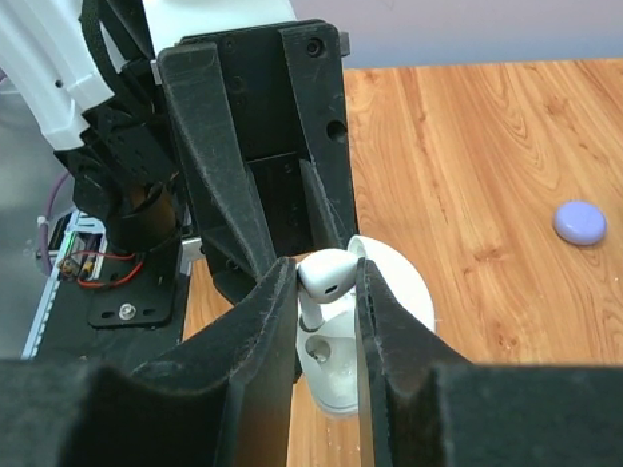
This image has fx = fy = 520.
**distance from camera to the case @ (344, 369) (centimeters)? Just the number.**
15.2

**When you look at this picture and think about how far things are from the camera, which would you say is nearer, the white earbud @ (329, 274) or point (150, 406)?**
point (150, 406)

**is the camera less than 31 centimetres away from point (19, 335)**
no

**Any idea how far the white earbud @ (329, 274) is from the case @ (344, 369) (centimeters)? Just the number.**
3.3

